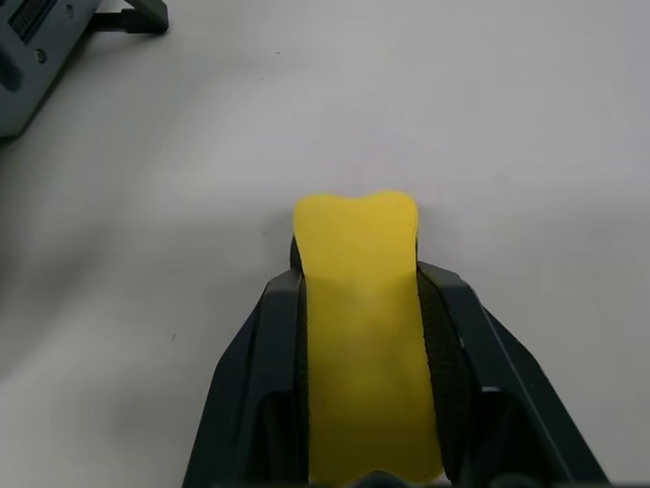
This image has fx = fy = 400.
**Question:** Of point (82,319) and point (69,94), which has the smaller depth?
**Answer:** point (82,319)

**Question:** Range to the eraser @ (361,336) in centimetres? Leave out the unit.
**Answer:** 8.6

**Question:** is point (444,464) behind point (359,182) depth-wise
Yes or no?
**Answer:** No

**Question:** Calculate the distance from point (82,319) to the eraser @ (361,336). Measure in centimetres. Leave out the unit.
**Answer:** 7.3

**Question:** From this vantage point, how far off is point (371,327) in centimetres? Leave out the unit.
**Answer:** 8.7

**Question:** closer one? point (403,309) / point (105,282)
**Answer:** point (403,309)

**Question:** Measure the straight-line distance from point (444,464) to point (69,94). Measure in centimetres. Leave out the unit.
**Answer:** 16.9

**Question:** Point (371,327) and point (105,282): distance in centimetres? Leave out the unit.
**Answer:** 7.4

